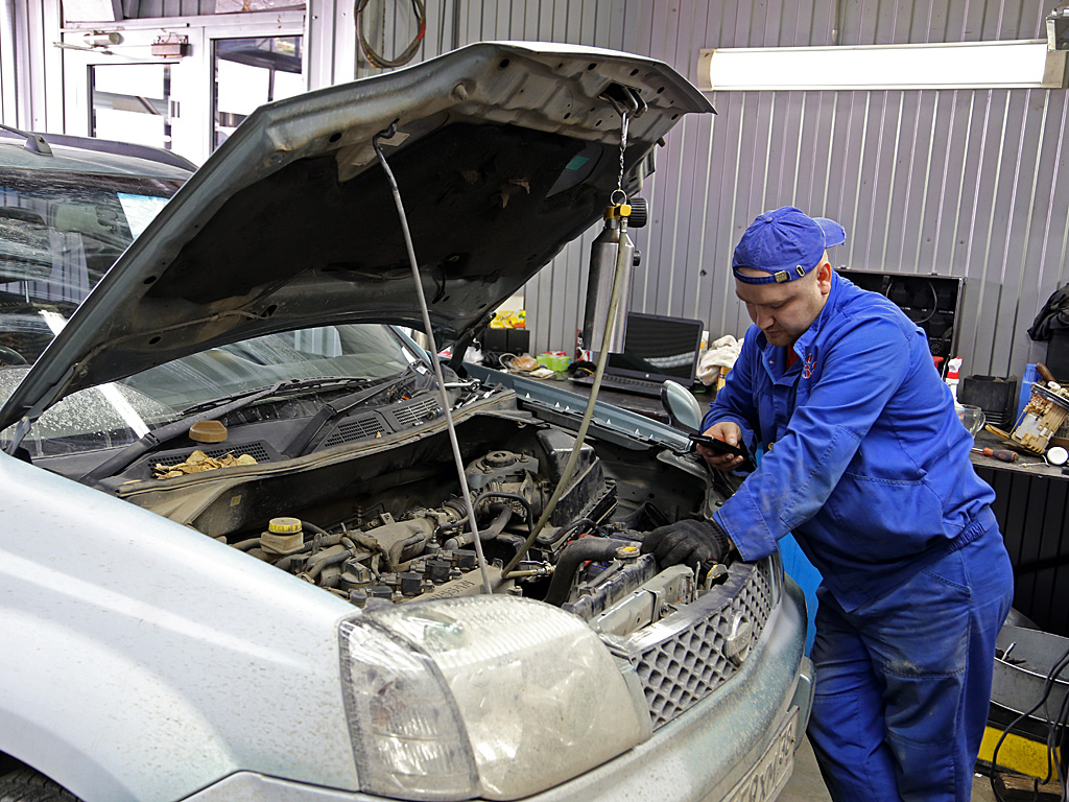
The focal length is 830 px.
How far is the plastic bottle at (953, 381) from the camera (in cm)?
443.4
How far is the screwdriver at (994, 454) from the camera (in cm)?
363.3
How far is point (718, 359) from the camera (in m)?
5.070
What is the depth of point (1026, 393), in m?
4.199
